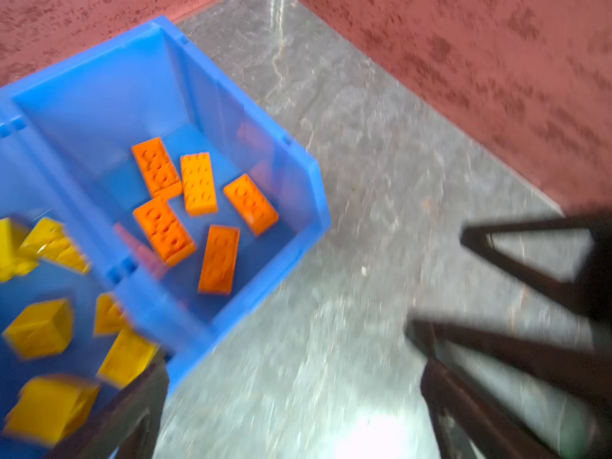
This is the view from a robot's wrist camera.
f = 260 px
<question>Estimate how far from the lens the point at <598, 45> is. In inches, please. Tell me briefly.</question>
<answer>It's about 12.3 inches away.</answer>
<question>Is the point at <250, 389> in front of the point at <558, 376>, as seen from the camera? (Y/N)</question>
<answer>N</answer>
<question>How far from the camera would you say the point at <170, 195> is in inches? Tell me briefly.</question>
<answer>Somewhere near 10.9 inches.</answer>
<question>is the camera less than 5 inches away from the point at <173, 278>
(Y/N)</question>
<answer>N</answer>
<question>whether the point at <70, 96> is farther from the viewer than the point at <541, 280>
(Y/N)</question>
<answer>Y</answer>
